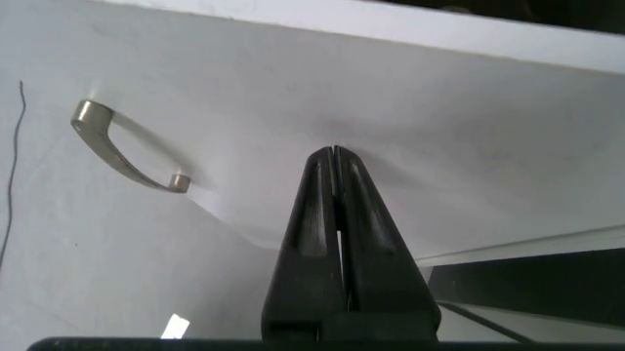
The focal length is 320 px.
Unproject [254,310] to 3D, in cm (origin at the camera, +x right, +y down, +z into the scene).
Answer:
(-14.6, 35.7, 84.1)

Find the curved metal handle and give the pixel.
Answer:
[104,146]

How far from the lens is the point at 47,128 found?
98.4 centimetres

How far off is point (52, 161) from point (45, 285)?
1.169 ft

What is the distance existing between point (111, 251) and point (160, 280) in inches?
6.41

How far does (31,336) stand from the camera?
2.763ft

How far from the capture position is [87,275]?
2.879ft

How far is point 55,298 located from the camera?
0.867 metres

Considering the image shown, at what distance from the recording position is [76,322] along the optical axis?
33.40 inches

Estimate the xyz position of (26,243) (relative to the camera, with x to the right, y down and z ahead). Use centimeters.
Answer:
(-79.7, 19.1, 89.4)

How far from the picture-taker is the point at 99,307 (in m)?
0.857

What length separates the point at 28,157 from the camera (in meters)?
0.956

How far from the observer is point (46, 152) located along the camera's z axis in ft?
3.141

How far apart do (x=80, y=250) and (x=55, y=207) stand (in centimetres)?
14.8

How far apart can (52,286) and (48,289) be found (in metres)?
0.012
